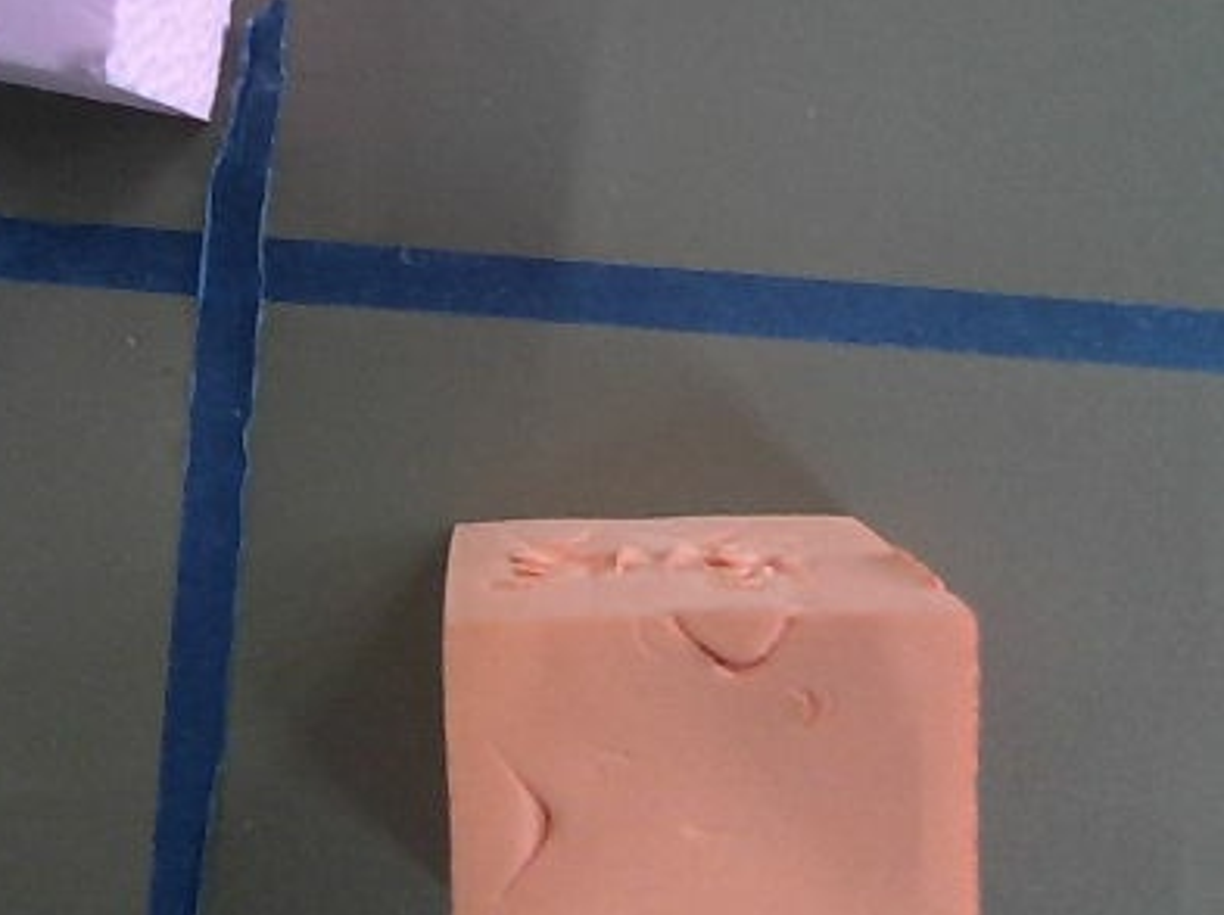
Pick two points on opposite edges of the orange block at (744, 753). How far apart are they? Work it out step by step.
True span: about 5.9 cm
Endpoints: (450, 753), (976, 753)
Span in the image = 976 - 450 = 526 px
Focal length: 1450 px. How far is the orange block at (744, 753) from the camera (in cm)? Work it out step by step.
Distance = focal length * true span / span in the image = 1450 * 5.9 / 526 = 16.3 cm
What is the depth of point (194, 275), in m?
0.223
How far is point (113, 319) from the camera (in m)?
0.222
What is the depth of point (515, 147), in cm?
22.6
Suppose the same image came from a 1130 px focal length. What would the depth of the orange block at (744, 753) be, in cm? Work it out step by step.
Distance = focal length * true span / span in the image = 1130 * 5.9 / 526 = 12.7 cm
